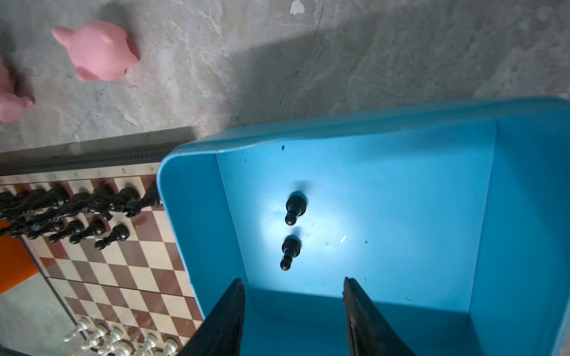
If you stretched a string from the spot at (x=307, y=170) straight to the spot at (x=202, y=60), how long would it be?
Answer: About 10.4 centimeters.
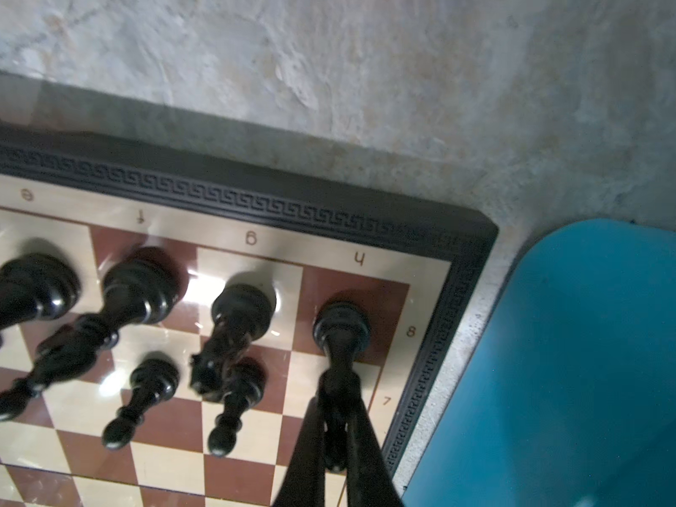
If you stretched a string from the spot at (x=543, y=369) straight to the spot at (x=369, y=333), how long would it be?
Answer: About 4.7 centimeters.
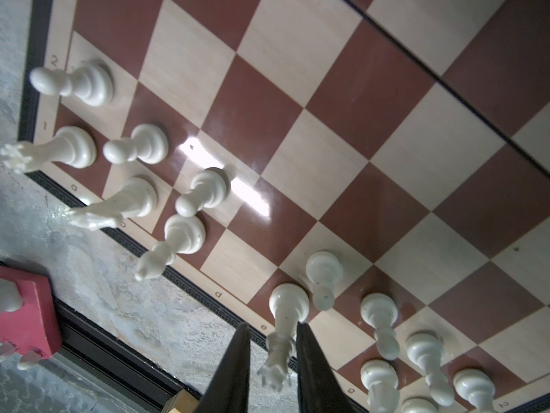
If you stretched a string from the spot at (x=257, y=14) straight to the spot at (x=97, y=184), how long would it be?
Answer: About 10.6 centimeters.
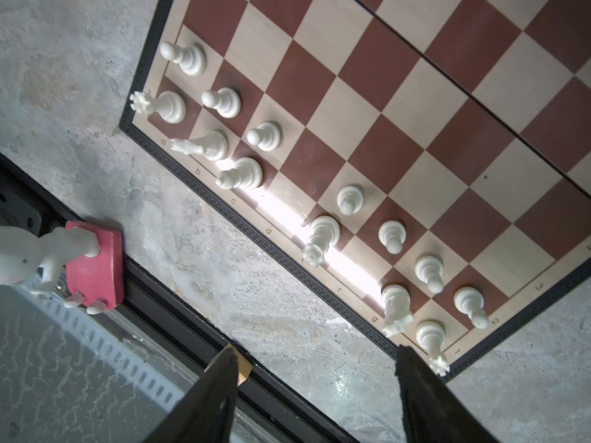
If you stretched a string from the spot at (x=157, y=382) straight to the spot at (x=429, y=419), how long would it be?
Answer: About 28.6 centimeters.
